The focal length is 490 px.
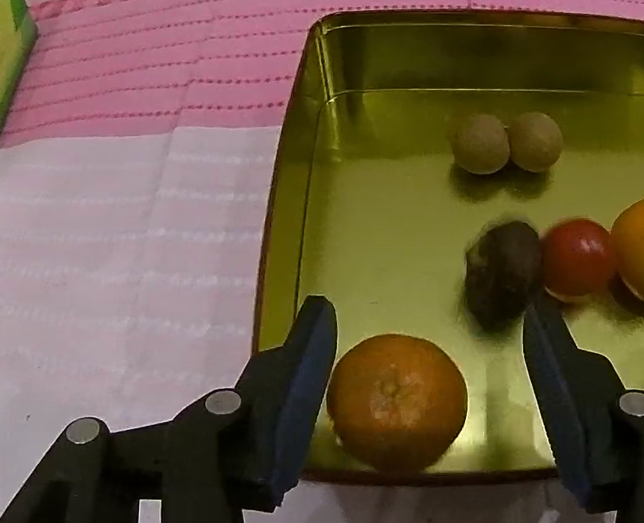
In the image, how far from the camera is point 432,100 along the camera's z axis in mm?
217

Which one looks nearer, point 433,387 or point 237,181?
point 433,387

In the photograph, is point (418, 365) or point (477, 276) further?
point (477, 276)

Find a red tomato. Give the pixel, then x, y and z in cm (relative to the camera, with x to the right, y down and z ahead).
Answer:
(576,260), at (8.2, 0.2, 14.4)

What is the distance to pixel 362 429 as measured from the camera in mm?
130

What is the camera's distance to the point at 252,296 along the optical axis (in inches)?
7.36

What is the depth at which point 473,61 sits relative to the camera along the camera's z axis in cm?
19.9

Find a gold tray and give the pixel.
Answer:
(298,153)

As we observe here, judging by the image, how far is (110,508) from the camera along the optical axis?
0.068m

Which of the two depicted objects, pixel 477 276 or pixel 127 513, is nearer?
pixel 127 513

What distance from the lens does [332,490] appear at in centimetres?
15.1

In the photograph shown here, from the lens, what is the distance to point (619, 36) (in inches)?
6.75

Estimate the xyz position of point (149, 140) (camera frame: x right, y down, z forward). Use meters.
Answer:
(-0.090, -0.058, 0.234)

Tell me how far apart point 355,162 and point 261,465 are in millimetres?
156

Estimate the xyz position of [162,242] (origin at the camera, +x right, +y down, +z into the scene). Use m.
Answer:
(-0.069, -0.006, 0.204)

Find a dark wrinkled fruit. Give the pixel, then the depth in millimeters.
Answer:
(502, 272), 147 millimeters

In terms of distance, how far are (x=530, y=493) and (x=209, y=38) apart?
279 millimetres

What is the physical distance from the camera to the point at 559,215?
181mm

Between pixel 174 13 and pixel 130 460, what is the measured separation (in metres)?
0.291
